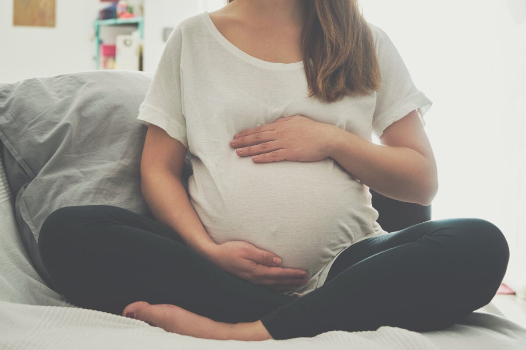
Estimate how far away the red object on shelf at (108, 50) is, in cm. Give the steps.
Opposite edges: (100, 50), (116, 50)
Actual size ≈ 10.3 cm
Apparent size = 116 - 100 = 16 px
Focal length ≈ 490 px
Depth = focal length × actual size / apparent size = 490 × 10.3 / 16 = 315.4 cm
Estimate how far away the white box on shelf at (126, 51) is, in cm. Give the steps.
Opposite edges: (134, 32), (134, 70)
Actual size ≈ 23.5 cm
Apparent size = 70 - 32 = 38 px
Depth = focal length × actual size / apparent size = 490 × 23.5 / 38 = 303.0 cm
